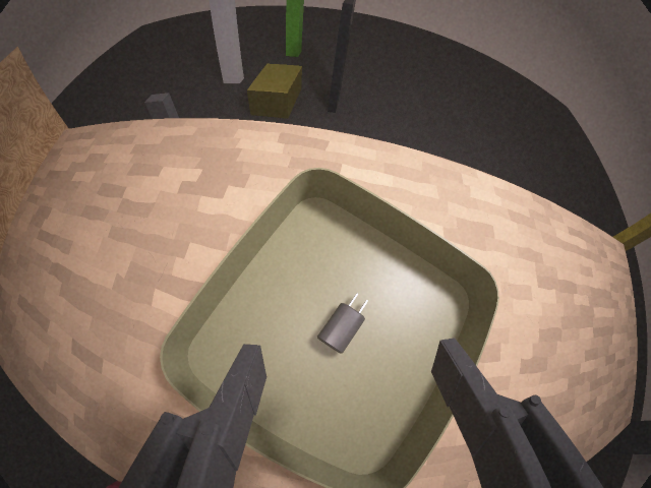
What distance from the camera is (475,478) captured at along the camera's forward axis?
18.0 centimetres

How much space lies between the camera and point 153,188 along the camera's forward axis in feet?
0.990

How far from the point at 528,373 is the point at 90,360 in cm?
61.4

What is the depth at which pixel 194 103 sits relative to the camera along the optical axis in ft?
4.789

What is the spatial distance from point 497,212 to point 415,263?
0.200 m

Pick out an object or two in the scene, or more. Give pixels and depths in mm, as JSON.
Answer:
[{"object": "plug", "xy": [342, 326], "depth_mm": 234}, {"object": "bin", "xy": [290, 298], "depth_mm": 261}]

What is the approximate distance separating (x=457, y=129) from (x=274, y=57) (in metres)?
1.707

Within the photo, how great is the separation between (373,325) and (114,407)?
0.346 meters

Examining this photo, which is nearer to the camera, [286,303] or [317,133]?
[286,303]

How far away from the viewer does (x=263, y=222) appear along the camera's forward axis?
0.246 m

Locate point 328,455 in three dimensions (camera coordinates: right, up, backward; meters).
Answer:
(0.003, -0.224, -0.195)

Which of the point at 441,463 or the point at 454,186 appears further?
the point at 454,186

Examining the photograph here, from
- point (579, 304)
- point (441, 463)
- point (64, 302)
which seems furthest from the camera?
point (579, 304)

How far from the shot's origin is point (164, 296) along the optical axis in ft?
0.812

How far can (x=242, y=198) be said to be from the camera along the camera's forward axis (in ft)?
1.005

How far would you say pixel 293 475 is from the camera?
18.4cm

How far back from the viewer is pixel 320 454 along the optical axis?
0.641 ft

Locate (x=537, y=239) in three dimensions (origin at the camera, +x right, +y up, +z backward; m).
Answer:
(0.384, 0.008, -0.334)
